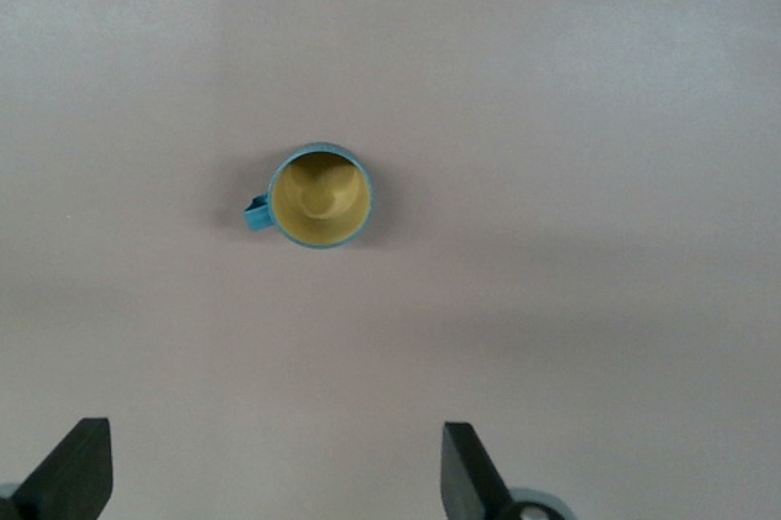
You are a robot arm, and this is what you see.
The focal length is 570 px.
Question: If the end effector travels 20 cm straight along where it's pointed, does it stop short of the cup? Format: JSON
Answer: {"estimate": true}

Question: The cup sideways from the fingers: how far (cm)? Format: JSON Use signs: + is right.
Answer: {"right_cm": 1.3}

